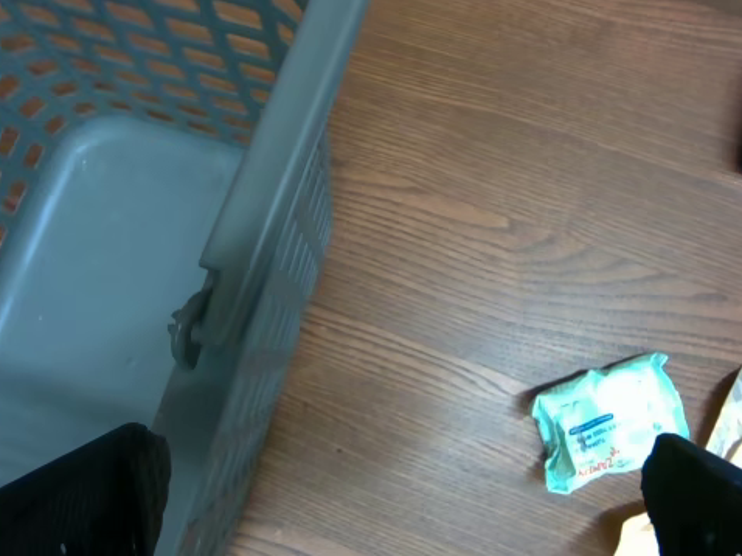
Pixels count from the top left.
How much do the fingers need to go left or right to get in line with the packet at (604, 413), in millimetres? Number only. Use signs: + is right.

149

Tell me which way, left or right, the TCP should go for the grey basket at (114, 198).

left

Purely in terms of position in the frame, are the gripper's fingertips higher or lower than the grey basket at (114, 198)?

lower

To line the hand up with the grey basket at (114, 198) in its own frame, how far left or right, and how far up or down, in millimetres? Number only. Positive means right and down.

(-227, 45)

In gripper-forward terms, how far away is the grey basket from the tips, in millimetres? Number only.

313

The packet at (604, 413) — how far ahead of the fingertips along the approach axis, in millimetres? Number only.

215

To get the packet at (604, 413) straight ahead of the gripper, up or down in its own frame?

down

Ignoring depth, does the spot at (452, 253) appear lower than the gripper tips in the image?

no

